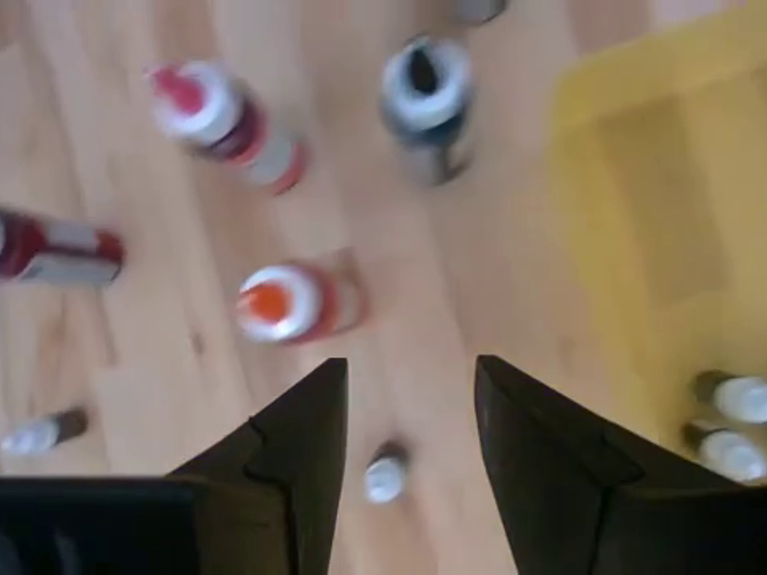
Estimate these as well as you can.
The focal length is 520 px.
Q: Looking at the image, is the yellow bin at (684, 190) situated on the gripper's left or right? Reply in plain English.
A: Right.
Q: From the gripper's perspective, how far above or below its aim is the yellow bin at (684, 190)? In centimetres, please. Reply in plain English.
A: Move 1.6 centimeters up.
Q: How far ahead of the fingertips is the yellow bin at (684, 190), measured along the gripper's pointing direction? In centimetres, please. Reply in plain English.
A: That'd be 15.9 centimeters.
Q: Is the orange-capped bottle at (293, 304) sitting left or right of the fingertips? Reply in plain English.
A: Left!
Q: Quick check: fingertips to the orange-capped bottle at (293, 304), along the approach axis, how far? In centimetres, please. Reply in plain English.
A: Approximately 7.8 centimeters.
